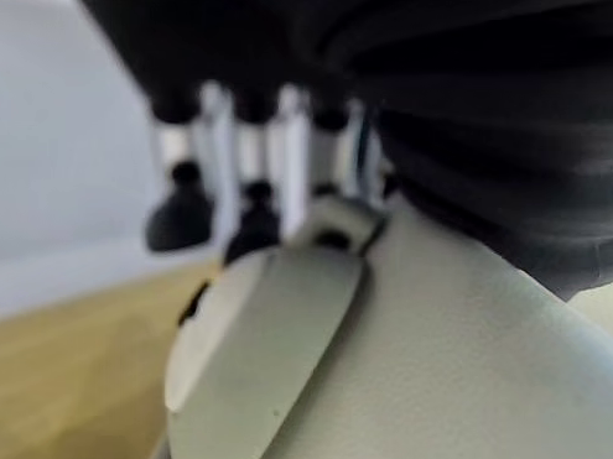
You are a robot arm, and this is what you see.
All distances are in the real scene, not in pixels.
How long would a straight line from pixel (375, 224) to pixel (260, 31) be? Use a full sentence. Pixel (260, 31) lies at a distance from pixel (375, 224) of about 5.1 centimeters.
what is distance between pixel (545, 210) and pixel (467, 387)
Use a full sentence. The direct distance between pixel (545, 210) and pixel (467, 387) works out to 3.5 centimeters.
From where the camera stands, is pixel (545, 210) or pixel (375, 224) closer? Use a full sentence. Of pixel (545, 210) and pixel (375, 224), the shallower in depth is pixel (545, 210).
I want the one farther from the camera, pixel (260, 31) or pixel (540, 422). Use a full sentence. As for pixel (260, 31) and pixel (540, 422), the farther away is pixel (260, 31).
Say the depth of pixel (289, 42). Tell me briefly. Measured from the camera, pixel (289, 42) is 8.4 centimeters away.
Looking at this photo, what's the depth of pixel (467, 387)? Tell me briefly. Measured from the camera, pixel (467, 387) is 7.0 centimeters away.
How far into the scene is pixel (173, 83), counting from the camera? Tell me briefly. The range from the camera to pixel (173, 83) is 10.3 centimeters.
